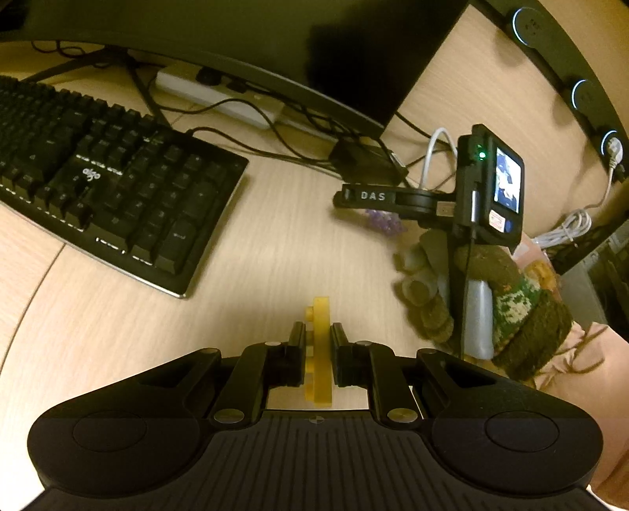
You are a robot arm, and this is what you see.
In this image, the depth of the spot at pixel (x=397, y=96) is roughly 10 in.
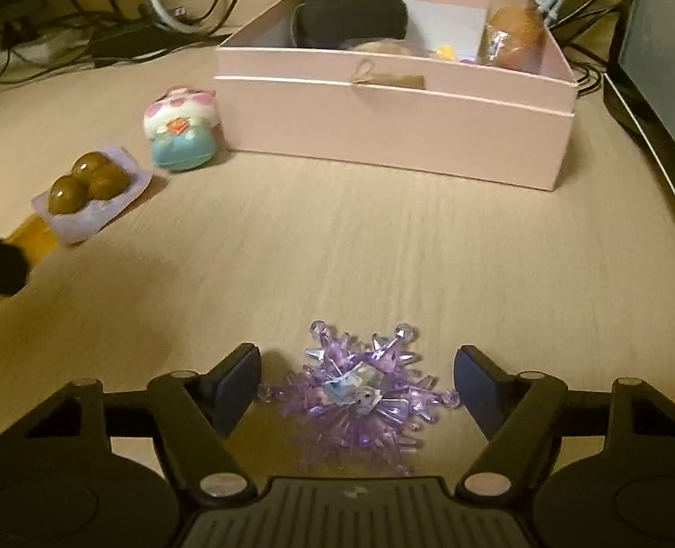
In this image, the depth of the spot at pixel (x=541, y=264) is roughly 8 in.
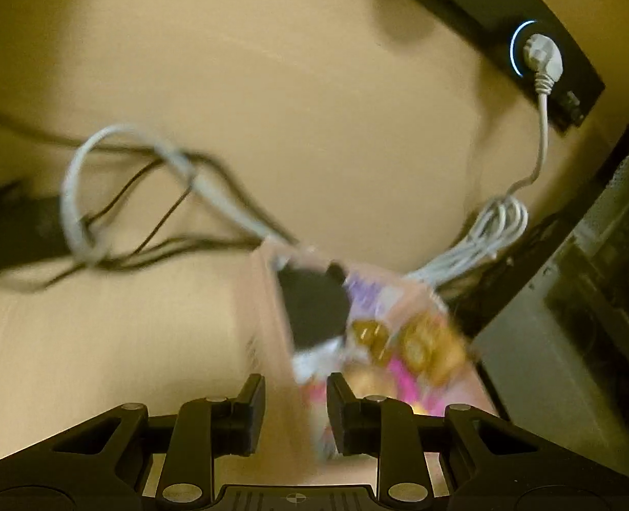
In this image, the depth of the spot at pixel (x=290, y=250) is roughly 13 in.
